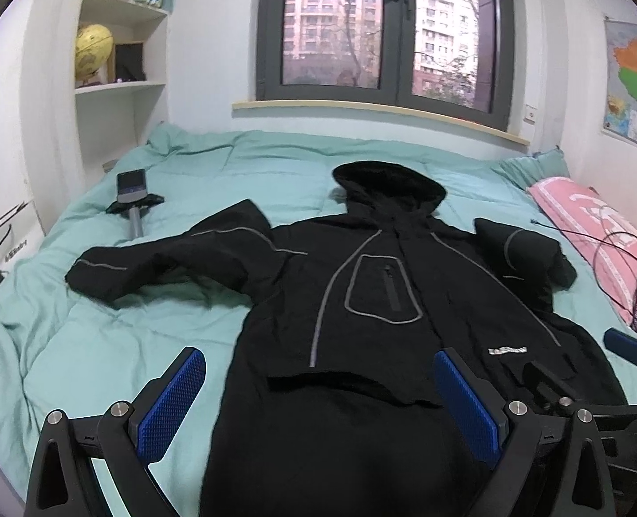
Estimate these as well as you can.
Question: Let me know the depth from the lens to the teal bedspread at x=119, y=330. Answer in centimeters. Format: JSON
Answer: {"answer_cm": 28.9}

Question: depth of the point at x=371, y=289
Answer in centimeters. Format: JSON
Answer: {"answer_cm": 42.7}

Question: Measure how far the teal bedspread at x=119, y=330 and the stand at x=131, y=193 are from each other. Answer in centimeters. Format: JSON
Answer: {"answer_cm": 41.2}

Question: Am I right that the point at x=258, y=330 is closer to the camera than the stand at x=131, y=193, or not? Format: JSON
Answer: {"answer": true}

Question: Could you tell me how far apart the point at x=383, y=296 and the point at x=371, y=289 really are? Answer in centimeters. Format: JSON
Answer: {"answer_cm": 2.3}

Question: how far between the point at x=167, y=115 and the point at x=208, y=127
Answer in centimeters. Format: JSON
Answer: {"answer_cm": 21.1}

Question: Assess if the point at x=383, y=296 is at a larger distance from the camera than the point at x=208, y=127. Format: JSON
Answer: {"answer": false}

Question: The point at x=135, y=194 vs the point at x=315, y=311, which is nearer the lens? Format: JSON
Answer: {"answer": "point at x=315, y=311"}

